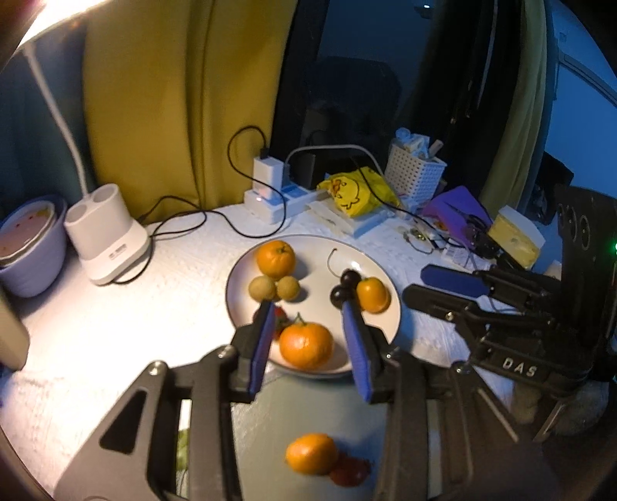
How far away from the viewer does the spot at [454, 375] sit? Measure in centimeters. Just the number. 6.0
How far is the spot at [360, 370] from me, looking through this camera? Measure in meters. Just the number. 0.076
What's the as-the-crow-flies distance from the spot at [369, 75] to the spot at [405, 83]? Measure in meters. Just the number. 0.185
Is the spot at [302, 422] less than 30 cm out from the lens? Yes
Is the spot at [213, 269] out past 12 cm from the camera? Yes
